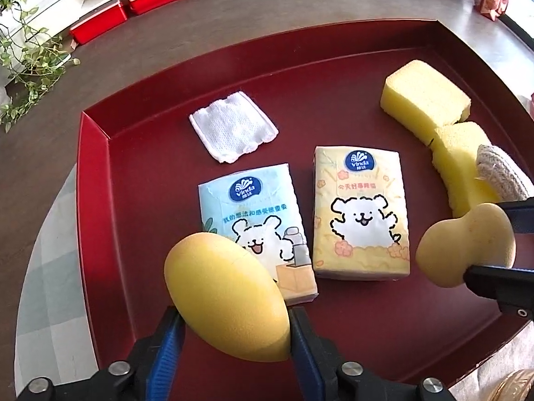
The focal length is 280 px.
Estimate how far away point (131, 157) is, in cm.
20.5
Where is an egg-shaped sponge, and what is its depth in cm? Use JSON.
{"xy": [224, 295], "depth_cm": 9.6}
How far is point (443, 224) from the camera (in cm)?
11.0
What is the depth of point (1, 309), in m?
0.772
